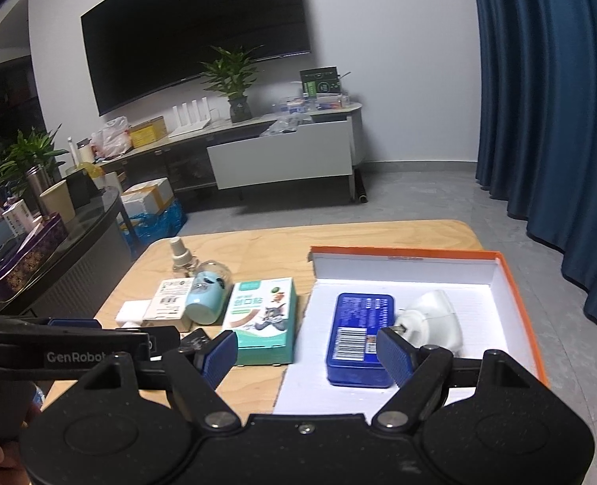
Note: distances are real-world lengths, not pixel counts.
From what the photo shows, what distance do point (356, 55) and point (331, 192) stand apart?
0.754m

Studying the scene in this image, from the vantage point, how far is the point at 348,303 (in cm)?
27.7

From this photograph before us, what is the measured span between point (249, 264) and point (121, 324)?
0.661 ft

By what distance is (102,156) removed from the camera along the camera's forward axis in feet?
4.448

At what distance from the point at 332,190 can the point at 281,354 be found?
4.367 feet

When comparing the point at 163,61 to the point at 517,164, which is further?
the point at 163,61

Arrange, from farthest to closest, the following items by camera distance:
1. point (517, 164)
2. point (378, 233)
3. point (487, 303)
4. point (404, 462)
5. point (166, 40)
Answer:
point (166, 40) → point (517, 164) → point (378, 233) → point (487, 303) → point (404, 462)

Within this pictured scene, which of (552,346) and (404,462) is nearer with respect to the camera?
(404,462)

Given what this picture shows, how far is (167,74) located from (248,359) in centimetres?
165.5

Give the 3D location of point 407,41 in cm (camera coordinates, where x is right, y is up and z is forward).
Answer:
(54.2, 104.0, 117.4)

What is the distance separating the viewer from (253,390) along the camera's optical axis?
24.9cm

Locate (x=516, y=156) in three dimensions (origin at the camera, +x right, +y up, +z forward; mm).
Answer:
(957, 405, 1002)

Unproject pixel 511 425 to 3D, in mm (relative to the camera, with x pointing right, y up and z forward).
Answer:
(46, -38, 41)

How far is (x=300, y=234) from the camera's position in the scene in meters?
0.472

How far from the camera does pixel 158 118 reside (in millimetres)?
1468

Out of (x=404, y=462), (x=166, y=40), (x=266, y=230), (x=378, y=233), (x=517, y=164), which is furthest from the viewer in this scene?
(x=166, y=40)

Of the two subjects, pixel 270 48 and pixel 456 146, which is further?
pixel 456 146

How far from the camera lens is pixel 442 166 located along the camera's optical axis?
154.2cm

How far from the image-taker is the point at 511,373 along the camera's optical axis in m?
0.065

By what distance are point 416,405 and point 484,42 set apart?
1598 mm

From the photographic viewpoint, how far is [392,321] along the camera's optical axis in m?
0.250

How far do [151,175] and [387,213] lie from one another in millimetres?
1205

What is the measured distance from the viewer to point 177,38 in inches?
47.74
